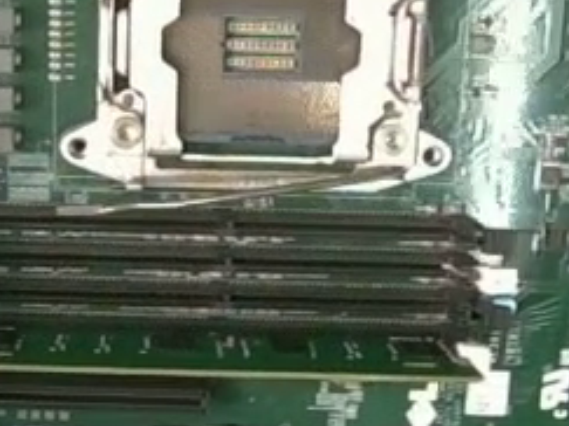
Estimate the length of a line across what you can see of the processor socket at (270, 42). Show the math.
Actual size ≈ 8.5 cm
Edges: (100, 40), (423, 44)
Size in the image = √((423 − 100)² + (44 − 40)²) = 323 px
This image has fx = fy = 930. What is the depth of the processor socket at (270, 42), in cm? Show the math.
Distance from the camera = focal length × actual size ÷ size in the image = 930 × 8.5 ÷ 323 = 24.5 cm
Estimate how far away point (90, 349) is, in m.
0.239
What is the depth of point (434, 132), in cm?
24.9
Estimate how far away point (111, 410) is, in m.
0.264
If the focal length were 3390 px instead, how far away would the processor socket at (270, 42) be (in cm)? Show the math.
Distance from the camera = focal length × actual size ÷ size in the image = 3390 × 8.5 ÷ 323 = 89.2 cm
